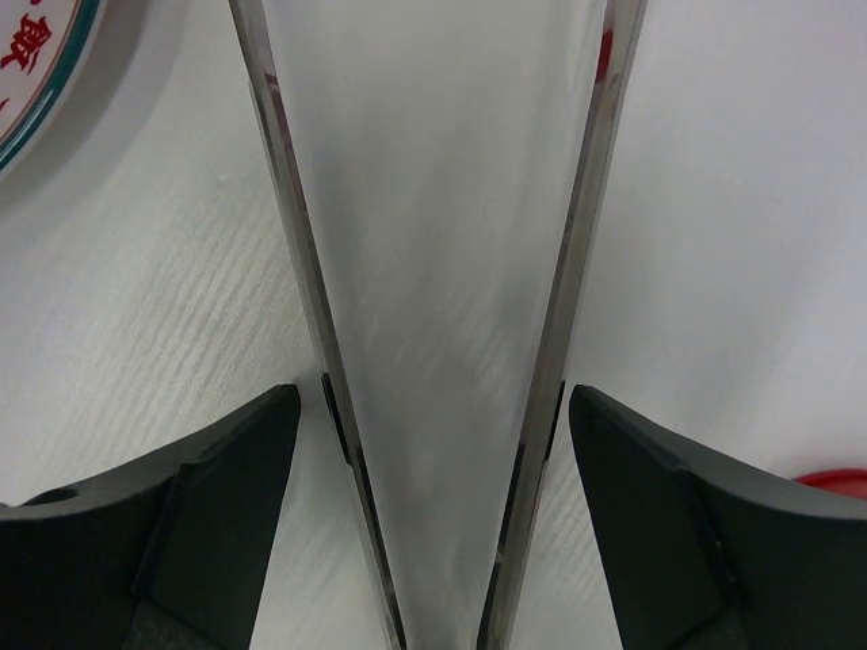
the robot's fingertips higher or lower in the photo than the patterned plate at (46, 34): Lower.
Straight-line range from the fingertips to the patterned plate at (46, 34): 5 inches.
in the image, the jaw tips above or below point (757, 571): Above.
